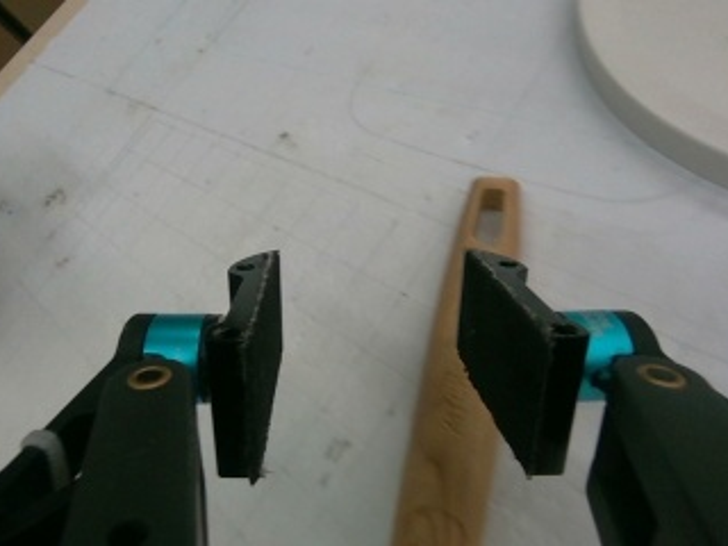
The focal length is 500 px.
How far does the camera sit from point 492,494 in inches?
5.44

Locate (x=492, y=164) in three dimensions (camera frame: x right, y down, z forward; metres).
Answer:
(0.047, -0.040, 0.187)

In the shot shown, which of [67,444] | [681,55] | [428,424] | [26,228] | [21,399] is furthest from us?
[26,228]

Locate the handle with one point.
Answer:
(458,385)

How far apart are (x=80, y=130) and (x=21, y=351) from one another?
0.154 metres

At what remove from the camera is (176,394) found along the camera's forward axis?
0.207ft

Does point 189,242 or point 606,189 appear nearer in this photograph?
point 606,189

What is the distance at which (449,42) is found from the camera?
225 millimetres

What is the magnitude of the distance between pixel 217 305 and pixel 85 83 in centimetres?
24.5

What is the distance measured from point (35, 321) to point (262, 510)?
6.52 inches

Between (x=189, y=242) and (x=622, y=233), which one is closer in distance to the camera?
(x=622, y=233)

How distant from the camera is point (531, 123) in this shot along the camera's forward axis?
189 millimetres

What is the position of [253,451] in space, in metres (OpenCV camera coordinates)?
(-0.018, 0.029, 0.079)

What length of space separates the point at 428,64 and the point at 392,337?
0.420 ft

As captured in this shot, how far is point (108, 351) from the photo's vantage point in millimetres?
211

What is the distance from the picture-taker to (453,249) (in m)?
0.172

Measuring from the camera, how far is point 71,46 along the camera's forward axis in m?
0.373

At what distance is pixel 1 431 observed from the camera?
0.211 metres
